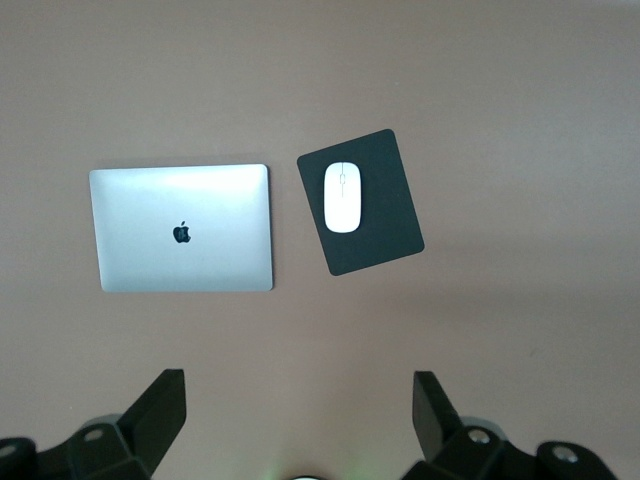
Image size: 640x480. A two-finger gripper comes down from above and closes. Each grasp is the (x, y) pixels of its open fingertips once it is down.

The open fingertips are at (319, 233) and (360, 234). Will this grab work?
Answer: No

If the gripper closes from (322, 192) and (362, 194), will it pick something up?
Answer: Yes

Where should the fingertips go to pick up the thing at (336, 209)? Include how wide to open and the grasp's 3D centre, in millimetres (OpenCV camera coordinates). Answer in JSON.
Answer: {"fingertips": [[319, 198], [365, 198]], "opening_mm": 75, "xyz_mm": [31, -75, 637]}

